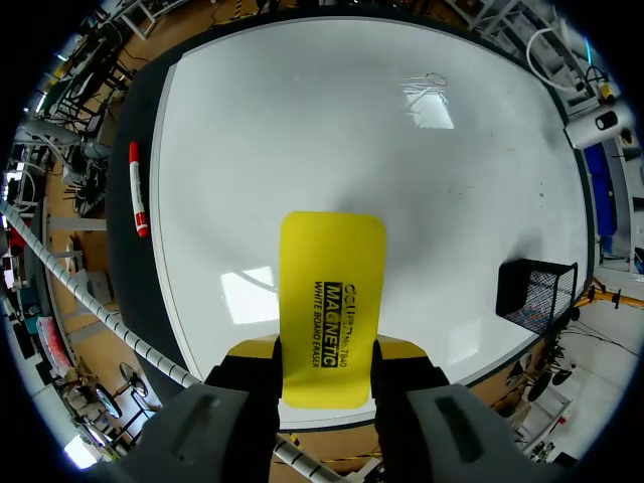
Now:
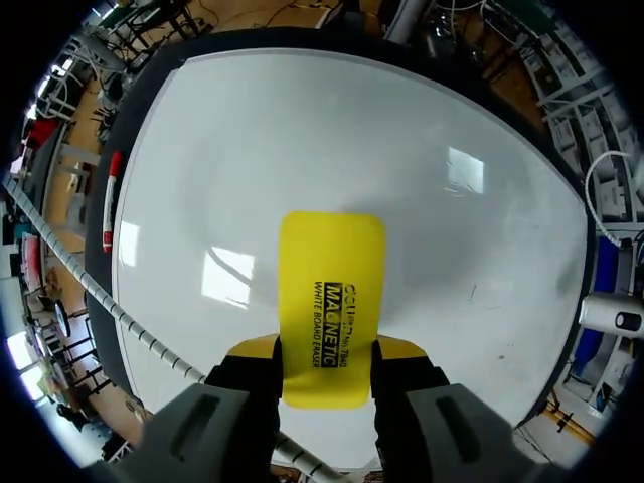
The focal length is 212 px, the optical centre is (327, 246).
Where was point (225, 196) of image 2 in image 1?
[284, 109]
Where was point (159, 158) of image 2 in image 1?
[194, 115]
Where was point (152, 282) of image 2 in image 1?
[217, 222]
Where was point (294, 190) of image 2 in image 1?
[341, 91]
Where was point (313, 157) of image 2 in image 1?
[342, 71]
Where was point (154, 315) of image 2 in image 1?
[226, 262]
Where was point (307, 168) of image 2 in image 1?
[342, 77]
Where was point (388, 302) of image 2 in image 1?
[444, 148]
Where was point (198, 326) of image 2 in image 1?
hidden
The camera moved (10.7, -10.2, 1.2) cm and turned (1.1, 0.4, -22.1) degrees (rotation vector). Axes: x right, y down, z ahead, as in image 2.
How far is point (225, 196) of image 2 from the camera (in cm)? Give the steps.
Match in image 1: (284, 109)
Lens distortion: too large to triangulate
Depth by eye ≈ 18.0 cm
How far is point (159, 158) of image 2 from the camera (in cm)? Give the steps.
Match in image 1: (194, 115)
Lens distortion: too large to triangulate
Depth by eye ≈ 17.6 cm
